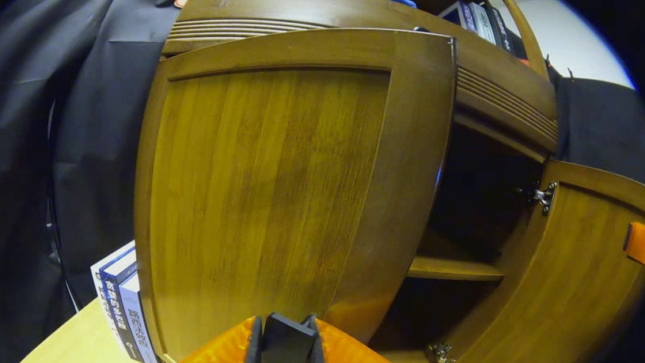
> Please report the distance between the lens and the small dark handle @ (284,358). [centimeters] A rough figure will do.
around 10 cm
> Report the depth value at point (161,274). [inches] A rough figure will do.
around 9 in
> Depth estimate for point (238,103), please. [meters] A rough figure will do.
around 0.16 m
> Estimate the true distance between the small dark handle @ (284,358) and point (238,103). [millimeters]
around 185 mm
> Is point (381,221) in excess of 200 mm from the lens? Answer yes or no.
no
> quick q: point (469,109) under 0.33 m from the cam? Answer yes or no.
yes
